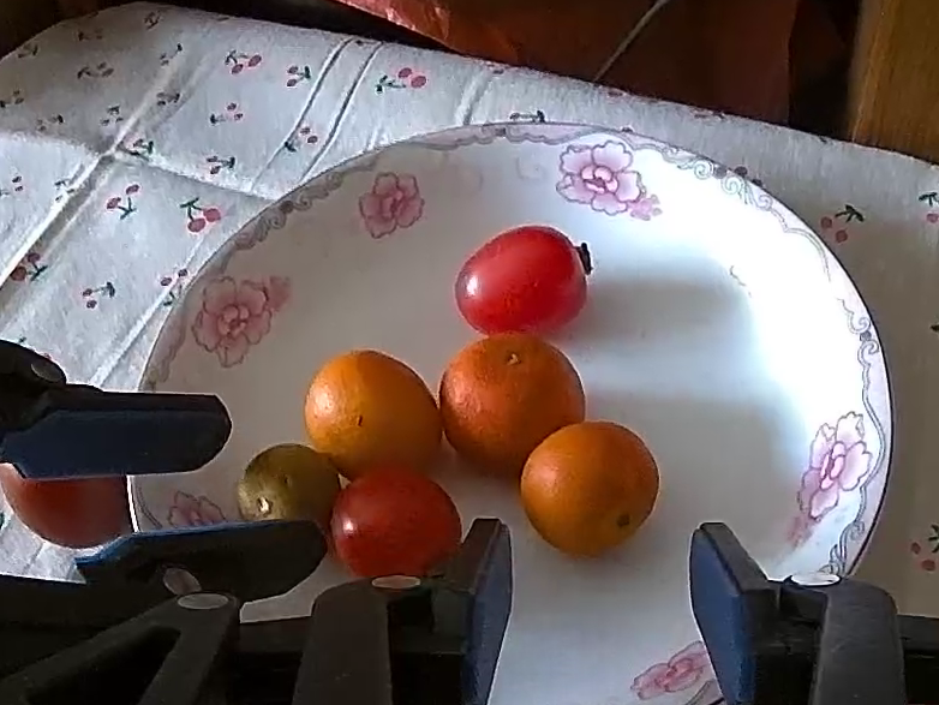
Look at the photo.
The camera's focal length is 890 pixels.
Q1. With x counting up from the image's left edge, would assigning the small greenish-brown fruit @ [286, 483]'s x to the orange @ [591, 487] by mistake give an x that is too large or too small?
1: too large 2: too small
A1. 2

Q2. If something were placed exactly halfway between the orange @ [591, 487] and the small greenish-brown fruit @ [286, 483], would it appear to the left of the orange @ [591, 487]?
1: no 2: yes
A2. 2

